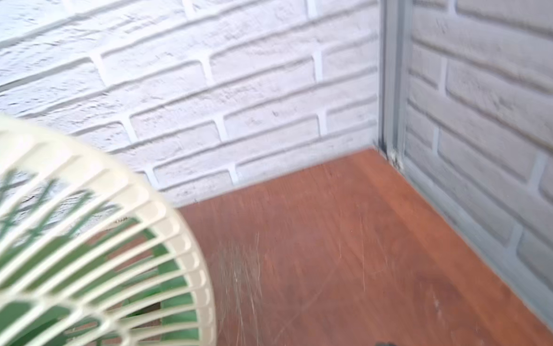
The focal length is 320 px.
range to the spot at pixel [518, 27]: 13 in
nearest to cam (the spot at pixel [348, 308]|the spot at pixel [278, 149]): the spot at pixel [348, 308]
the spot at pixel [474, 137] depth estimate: 17 in
